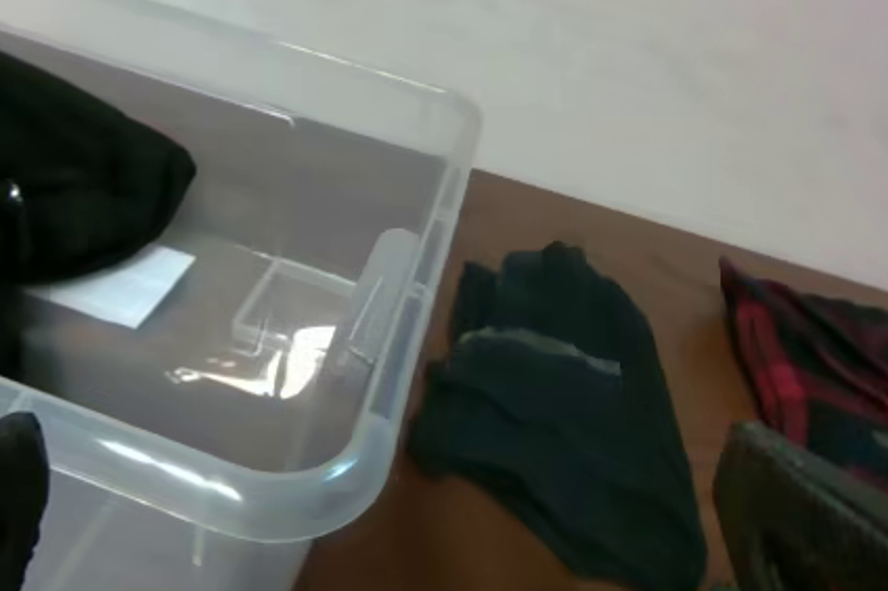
If something struck the dark garment at (868,397) on its left as seen in the photo, would the dark garment at (868,397) move toward the middle or the edge of the frame?
Answer:
the edge
After a horizontal flip (left swapped with right), which half of the image would the part of the container at (220,413) be in, right or left?
Answer:
right
Which way should the gripper drift, right or left, to bump into the dark garment at (868,397)?
Answer:
right
If a grasp were aimed at the exact centre of this view, on which side of the gripper would the container at (220,413) be, right or left?
Answer:
left
